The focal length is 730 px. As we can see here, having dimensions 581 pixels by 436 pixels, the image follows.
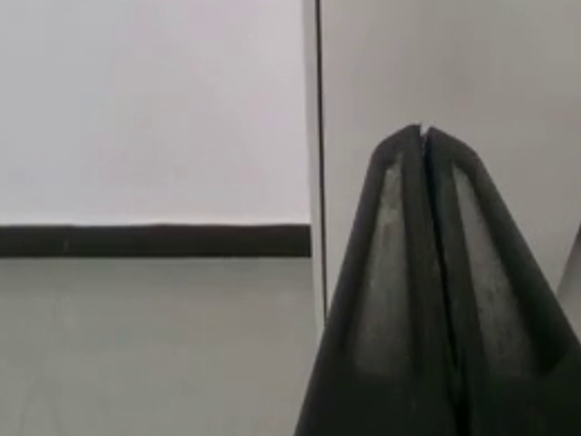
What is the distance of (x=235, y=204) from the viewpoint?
1.06 m

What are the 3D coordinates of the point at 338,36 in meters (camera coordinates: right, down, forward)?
(0.034, -0.127, 0.509)

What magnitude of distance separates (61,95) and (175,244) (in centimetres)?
29.3

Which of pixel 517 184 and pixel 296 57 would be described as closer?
pixel 517 184

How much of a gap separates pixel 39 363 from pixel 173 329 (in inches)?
7.18

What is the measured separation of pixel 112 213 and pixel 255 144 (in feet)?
0.83

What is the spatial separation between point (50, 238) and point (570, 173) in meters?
0.78

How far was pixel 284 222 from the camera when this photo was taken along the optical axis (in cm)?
108.6

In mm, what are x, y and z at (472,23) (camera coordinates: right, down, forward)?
(128, -137, 502)

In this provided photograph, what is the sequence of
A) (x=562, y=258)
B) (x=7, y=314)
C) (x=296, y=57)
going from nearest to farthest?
(x=562, y=258), (x=296, y=57), (x=7, y=314)

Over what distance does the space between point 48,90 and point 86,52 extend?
0.08m

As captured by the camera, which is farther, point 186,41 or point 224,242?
point 224,242

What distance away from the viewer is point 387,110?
561 millimetres

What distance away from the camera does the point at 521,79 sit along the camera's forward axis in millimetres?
540

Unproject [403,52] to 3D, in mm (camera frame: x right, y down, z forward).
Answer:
(82, -120, 520)

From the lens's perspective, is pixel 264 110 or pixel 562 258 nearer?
pixel 562 258

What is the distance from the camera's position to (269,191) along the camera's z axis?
1039 millimetres

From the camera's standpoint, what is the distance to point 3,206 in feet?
3.55

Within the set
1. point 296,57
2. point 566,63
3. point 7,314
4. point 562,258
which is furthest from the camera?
point 7,314

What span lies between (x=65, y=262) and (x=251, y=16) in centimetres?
52.7

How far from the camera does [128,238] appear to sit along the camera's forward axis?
1.11 m

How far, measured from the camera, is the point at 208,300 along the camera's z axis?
109.3cm

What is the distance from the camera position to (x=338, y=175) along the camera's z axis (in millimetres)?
614
